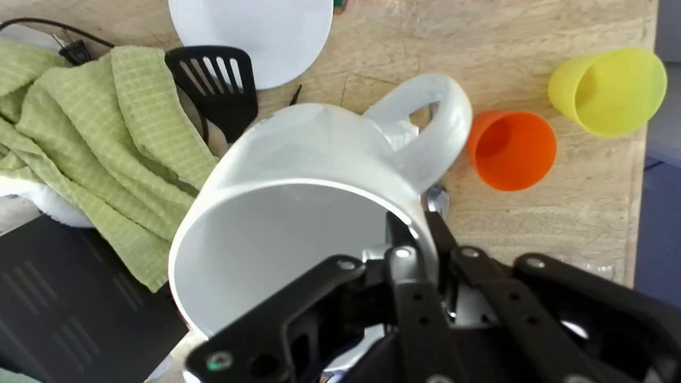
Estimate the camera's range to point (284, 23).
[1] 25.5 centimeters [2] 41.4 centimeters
[2] 41.4 centimeters
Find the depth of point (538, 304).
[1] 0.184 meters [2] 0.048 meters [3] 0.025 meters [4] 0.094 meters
[4] 0.094 meters
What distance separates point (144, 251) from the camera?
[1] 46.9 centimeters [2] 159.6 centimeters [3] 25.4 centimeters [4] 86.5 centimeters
[1] 46.9 centimeters
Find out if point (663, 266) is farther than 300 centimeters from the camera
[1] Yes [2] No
[2] No
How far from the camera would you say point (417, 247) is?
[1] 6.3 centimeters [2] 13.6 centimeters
[2] 13.6 centimeters
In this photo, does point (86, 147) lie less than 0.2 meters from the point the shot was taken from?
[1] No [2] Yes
[1] No
